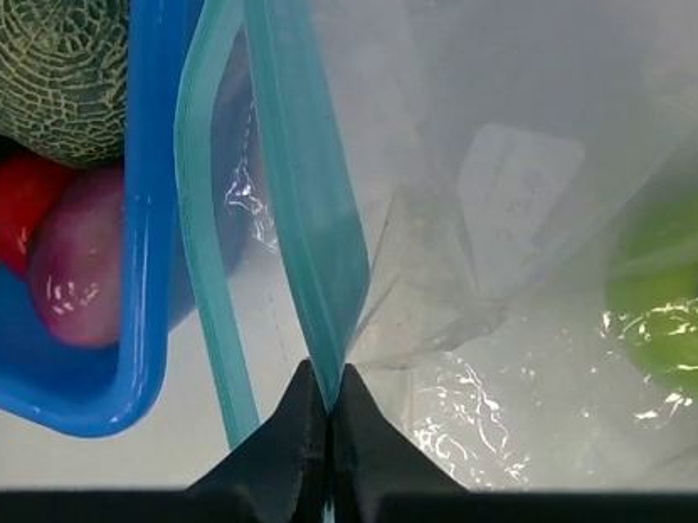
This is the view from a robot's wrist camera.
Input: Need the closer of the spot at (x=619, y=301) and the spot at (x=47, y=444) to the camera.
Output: the spot at (x=619, y=301)
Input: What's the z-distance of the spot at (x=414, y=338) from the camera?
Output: about 12.4 inches
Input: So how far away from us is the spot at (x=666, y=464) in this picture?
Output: about 11.9 inches
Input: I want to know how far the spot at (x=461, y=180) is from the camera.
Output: about 11.9 inches
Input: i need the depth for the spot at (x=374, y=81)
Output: about 11.9 inches
